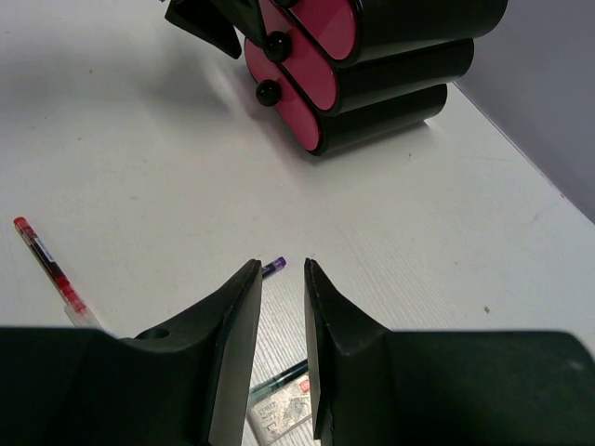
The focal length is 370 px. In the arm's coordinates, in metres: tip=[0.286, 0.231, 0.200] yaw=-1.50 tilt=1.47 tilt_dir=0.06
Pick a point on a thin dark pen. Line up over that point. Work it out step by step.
Thin dark pen: at (279, 379)
Spot straight below the gripper: (247, 368)
Gap right in the picture ~ 0.027 m
Gap up in the picture ~ -0.008 m
Picture right, in the arm's axes = (cos(yaw), sin(yaw)) = (cos(-1.50), sin(-1.50)) = (0.071, -0.997)
Picture up, in the arm's axes = (-sin(yaw), cos(yaw)) = (0.997, 0.071)
Move = gap right * picture right + gap up * picture up = 0.027 * (0.071, -0.997) + (-0.008) * (0.997, 0.071) = (-0.006, -0.027) m
Goal = tip + move = (0.286, 0.231) + (-0.006, -0.027) = (0.280, 0.204) m
Length of the move = sqrt((-0.006)**2 + (-0.027)**2) = 0.028 m
Lined up to begin with (within 0.02 m)? 0.028 >= 0.02, so no
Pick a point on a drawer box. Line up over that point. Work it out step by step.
Drawer box: at (372, 56)
Spot straight below the gripper: (247, 368)
Gap right in the picture ~ 0.079 m
Gap up in the picture ~ 0.237 m
Picture right, in the arm's axes = (cos(yaw), sin(yaw)) = (cos(-1.50), sin(-1.50)) = (0.071, -0.997)
Picture up, in the arm's axes = (-sin(yaw), cos(yaw)) = (0.997, 0.071)
Move = gap right * picture right + gap up * picture up = 0.079 * (0.071, -0.997) + 0.237 * (0.997, 0.071) = (0.242, -0.062) m
Goal = tip + move = (0.286, 0.231) + (0.242, -0.062) = (0.528, 0.169) m
Length of the move = sqrt(0.242**2 + (-0.062)**2) = 0.250 m
Lined up to begin with (within 0.02 m)? 0.250 >= 0.02, so no
